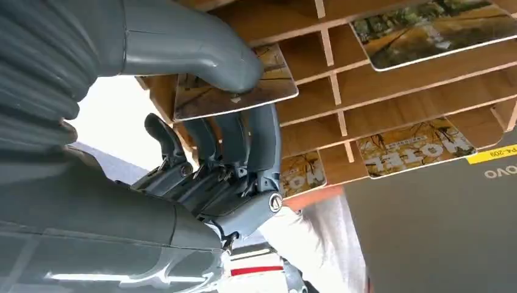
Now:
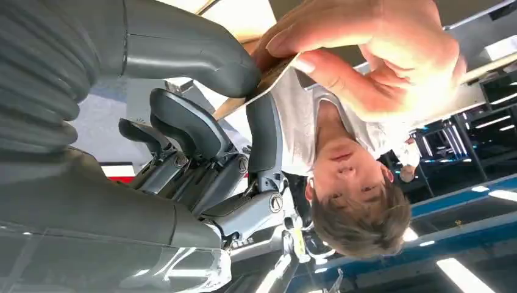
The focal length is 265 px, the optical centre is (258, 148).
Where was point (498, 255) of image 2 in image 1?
out of view
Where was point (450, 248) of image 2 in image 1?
out of view
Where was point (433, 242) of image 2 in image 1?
out of view
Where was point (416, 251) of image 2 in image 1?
out of view
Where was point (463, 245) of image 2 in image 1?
out of view
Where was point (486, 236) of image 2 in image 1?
out of view
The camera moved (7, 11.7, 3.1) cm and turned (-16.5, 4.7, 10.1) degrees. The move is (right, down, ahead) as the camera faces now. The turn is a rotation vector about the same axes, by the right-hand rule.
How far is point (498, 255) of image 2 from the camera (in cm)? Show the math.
Match in image 1: out of view, so can't triangulate
Depth by eye ≈ 293.0 cm
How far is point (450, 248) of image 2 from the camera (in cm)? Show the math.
Match in image 1: out of view, so can't triangulate
Depth by eye ≈ 329.8 cm
